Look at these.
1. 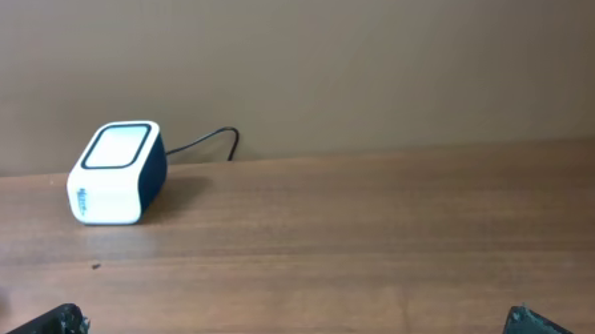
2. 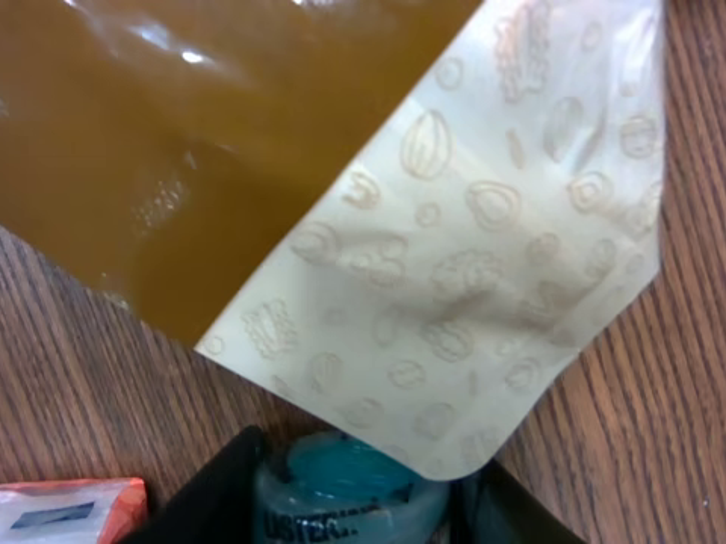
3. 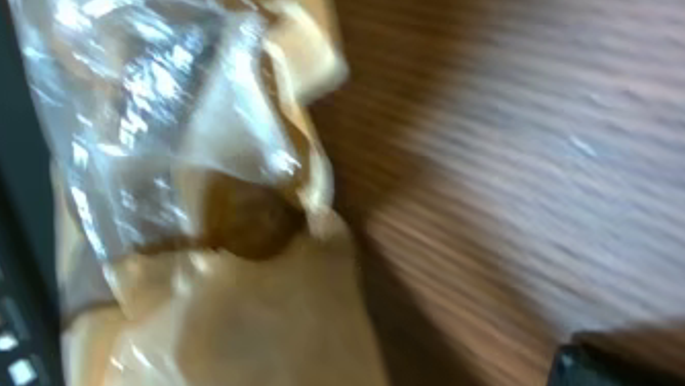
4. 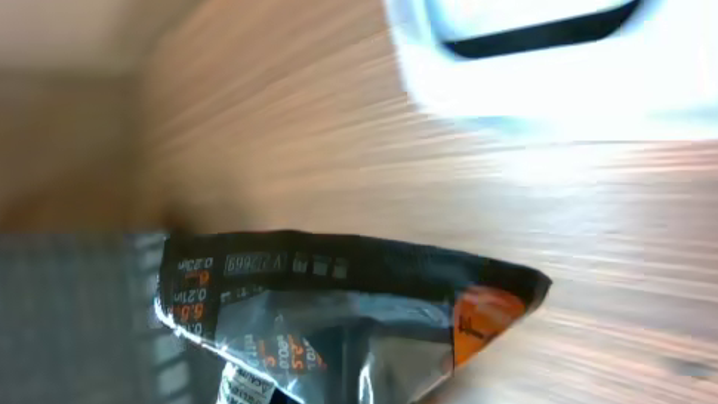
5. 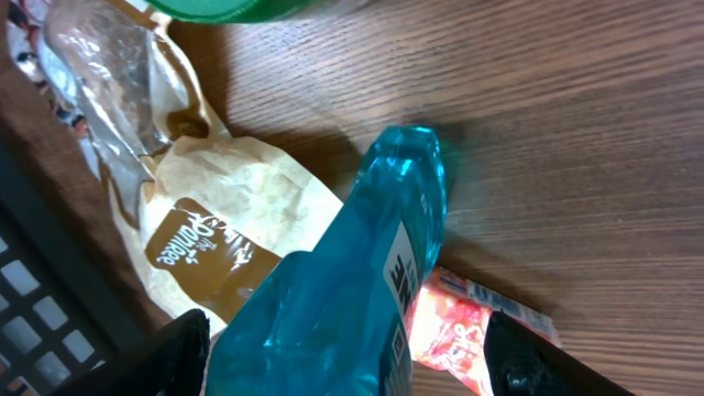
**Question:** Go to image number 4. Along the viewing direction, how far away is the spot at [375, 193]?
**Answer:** 28.3 cm

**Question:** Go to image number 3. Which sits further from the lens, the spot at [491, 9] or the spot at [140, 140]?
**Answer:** The spot at [140, 140]

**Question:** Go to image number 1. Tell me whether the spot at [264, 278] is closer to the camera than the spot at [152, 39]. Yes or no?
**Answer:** Yes

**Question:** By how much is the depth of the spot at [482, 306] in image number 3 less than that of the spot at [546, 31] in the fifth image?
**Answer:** 2.0 cm

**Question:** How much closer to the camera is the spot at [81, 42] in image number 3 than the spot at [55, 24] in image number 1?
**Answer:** 47.7 cm

